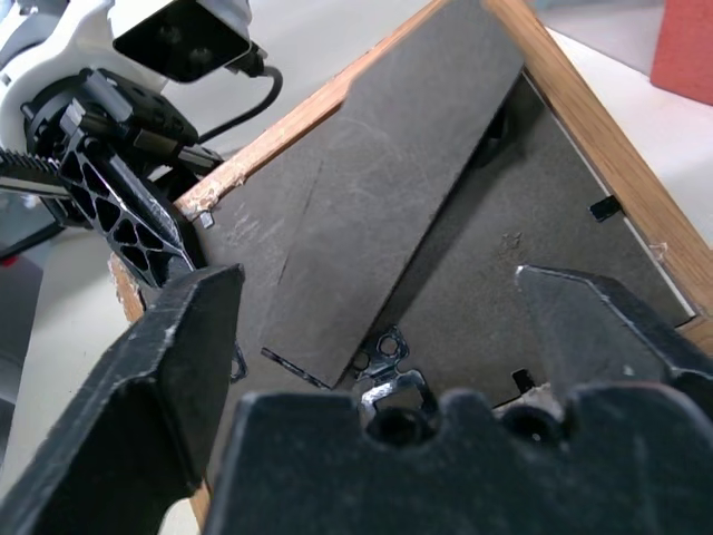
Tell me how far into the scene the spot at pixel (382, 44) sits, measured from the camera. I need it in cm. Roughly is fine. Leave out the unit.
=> 14
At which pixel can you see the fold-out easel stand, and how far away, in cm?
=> (383, 212), 13 centimeters
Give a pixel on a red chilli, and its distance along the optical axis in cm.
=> not in the image
